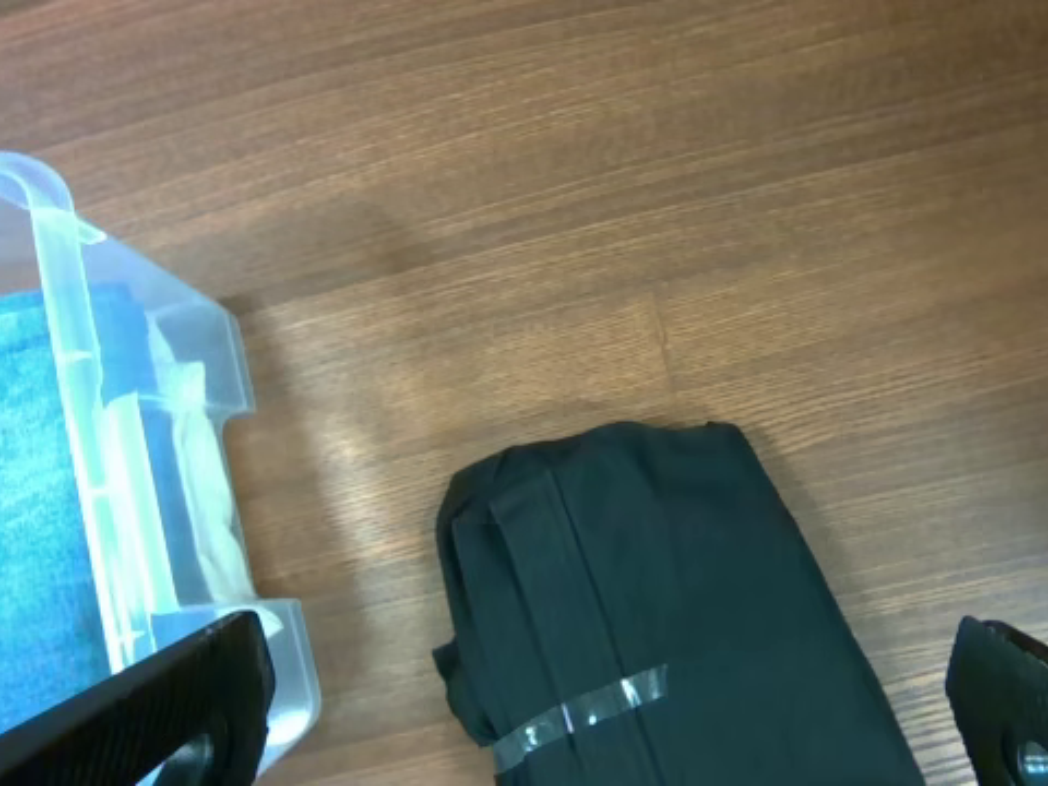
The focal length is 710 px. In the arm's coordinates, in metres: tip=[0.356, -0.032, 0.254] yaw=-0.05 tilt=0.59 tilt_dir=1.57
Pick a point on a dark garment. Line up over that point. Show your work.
Dark garment: pixel (625, 557)
Spot straight below the gripper: (646, 549)
Offset right in the picture ~ -0.009 m
Offset up in the picture ~ -0.004 m
Picture right, in the arm's axes = (cos(yaw), sin(yaw)) = (cos(-0.05), sin(-0.05)) = (0.999, -0.050)
Picture up, in the arm's axes = (-sin(yaw), cos(yaw)) = (0.050, 0.999)
Move = offset right * picture right + offset up * picture up = -0.009 * (0.999, -0.050) + (-0.004) * (0.050, 0.999) = (-0.009, -0.004) m
New position = tip + move = (0.356, -0.032) + (-0.009, -0.004) = (0.347, -0.036) m
Length of the move = sqrt((-0.009)**2 + (-0.004)**2) = 0.010 m
Lined up to begin with (within 0.02 m)? 0.010 < 0.02, so yes
